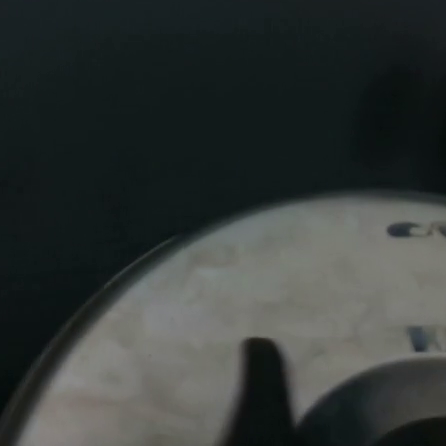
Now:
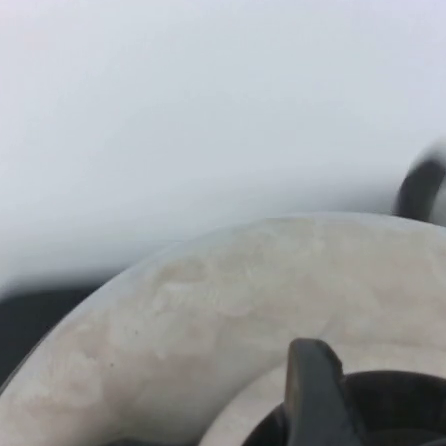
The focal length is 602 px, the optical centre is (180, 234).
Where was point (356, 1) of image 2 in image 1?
out of view
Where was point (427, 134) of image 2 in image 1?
out of view
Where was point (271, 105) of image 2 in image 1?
out of view
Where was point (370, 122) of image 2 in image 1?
out of view
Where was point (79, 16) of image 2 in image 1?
out of view
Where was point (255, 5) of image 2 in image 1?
out of view
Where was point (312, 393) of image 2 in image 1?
on the gripper
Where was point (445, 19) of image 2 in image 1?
out of view
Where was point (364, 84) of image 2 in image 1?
out of view
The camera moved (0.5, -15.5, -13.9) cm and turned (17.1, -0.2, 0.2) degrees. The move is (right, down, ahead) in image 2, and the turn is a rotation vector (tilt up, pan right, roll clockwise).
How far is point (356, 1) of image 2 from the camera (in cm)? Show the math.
In image 1: out of view, so can't triangulate
Estimated depth ≈ 40.0 cm
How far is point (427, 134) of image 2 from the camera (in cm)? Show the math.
In image 1: out of view, so can't triangulate
Estimated depth ≈ 47.5 cm
